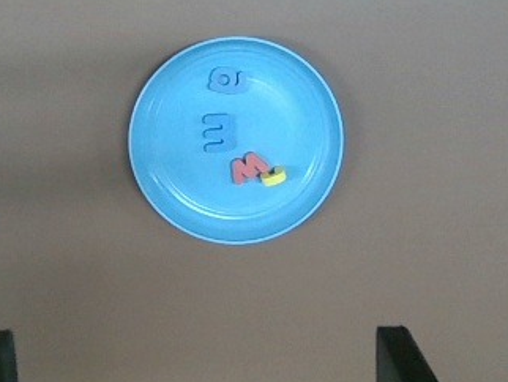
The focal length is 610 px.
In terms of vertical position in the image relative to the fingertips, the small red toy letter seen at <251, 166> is further up.
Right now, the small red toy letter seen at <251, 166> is 0.43 m from the gripper tips.
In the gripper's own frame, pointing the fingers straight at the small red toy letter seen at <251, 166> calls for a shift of 0.03 m right and 0.04 m down.
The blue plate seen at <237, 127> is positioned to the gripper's right.
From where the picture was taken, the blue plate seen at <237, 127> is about 0.58 m away.
